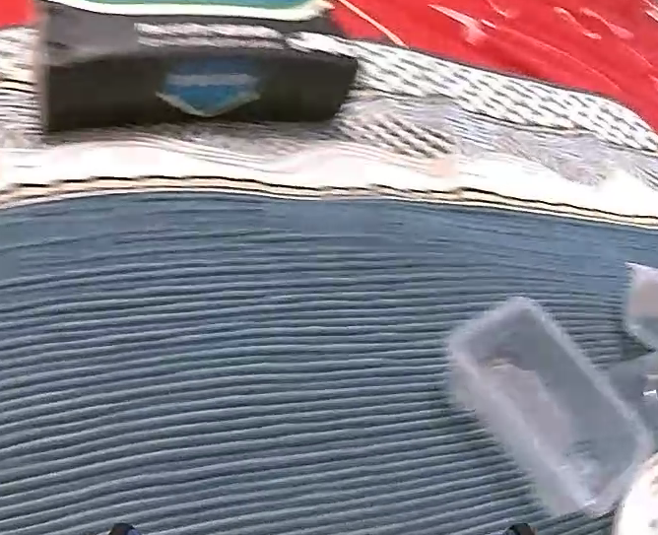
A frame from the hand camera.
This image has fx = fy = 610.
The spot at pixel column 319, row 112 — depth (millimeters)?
About 346 mm.
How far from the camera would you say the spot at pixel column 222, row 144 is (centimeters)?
Roughly 31.1 cm.
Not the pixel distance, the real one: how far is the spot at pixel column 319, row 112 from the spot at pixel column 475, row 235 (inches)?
The distance is about 4.5 in.
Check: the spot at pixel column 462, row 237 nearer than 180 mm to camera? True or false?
false
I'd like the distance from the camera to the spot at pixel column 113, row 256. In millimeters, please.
Around 231 mm.
